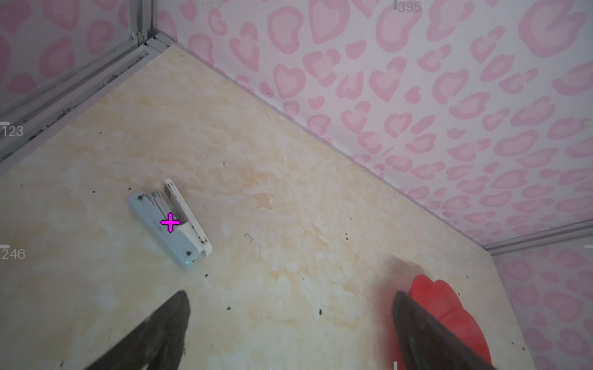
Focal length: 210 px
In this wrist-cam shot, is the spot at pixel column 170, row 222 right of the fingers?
no
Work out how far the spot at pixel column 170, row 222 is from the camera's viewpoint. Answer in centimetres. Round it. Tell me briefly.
Around 24 cm.
